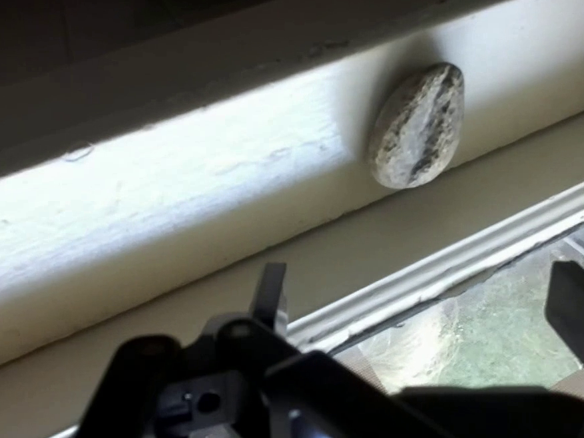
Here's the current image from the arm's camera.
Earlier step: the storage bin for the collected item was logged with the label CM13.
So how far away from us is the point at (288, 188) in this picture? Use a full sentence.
Measured from the camera, the point at (288, 188) is 22.6 centimetres away.
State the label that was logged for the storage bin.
CM13
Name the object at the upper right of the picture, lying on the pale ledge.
a mottled grey stone
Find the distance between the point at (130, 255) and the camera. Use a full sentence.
The picture puts the point at (130, 255) at a depth of 21.5 centimetres.
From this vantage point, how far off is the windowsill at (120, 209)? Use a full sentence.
The distance from the camera to the windowsill at (120, 209) comes out to 20.0 centimetres.
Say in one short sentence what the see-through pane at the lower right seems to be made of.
It seems to be made of glass.
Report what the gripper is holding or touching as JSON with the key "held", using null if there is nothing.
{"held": null}
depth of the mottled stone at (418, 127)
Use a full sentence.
From the viewpoint of this photo, the mottled stone at (418, 127) is 19.9 centimetres away.
